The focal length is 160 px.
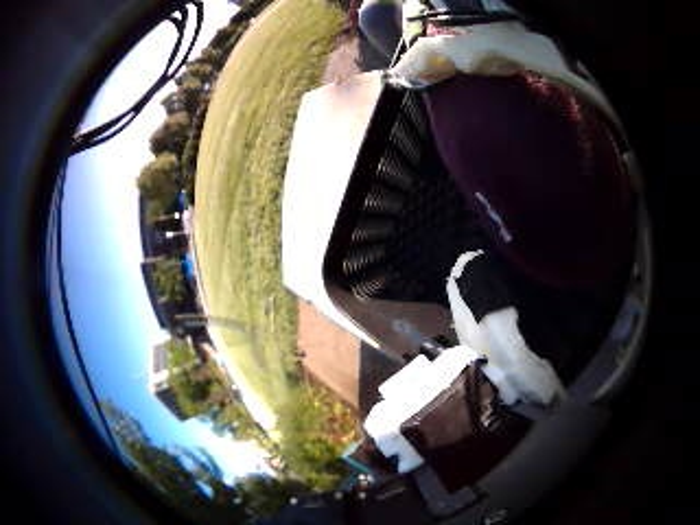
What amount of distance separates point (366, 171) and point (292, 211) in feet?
1.075

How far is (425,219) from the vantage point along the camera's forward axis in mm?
230

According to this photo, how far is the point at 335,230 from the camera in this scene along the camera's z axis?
161 millimetres

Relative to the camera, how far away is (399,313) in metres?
0.197

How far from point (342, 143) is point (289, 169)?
0.596ft

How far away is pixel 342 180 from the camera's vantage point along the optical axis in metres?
0.310

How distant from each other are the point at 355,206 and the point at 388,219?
0.086m

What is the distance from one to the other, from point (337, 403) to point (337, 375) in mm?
581

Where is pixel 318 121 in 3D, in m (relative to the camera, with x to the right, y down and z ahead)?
(-0.072, -0.322, 0.315)

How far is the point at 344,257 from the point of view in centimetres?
19.6

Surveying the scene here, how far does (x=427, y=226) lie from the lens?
0.230 meters

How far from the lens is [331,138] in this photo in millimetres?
304

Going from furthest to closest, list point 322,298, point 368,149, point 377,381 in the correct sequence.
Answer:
point 377,381, point 322,298, point 368,149

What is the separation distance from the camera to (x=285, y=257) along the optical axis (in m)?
0.491

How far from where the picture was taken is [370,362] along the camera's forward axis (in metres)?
1.100

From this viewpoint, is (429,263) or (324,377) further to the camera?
(324,377)

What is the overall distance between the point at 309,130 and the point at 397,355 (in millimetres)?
472

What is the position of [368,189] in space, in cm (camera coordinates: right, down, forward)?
(2.0, -7.1, 16.2)

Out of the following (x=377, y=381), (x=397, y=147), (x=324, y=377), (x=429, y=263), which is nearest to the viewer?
(x=397, y=147)

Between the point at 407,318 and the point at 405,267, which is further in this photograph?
the point at 405,267

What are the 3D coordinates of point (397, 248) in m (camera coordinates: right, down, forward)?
(0.078, -0.016, 0.265)

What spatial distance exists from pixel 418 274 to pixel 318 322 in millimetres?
1302

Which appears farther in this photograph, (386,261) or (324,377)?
(324,377)
